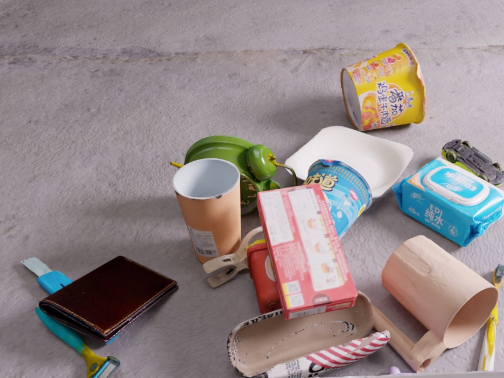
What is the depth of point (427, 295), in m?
0.556
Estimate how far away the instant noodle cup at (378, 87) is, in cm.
90.1
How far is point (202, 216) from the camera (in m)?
0.622
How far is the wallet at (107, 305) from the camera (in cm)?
61.7
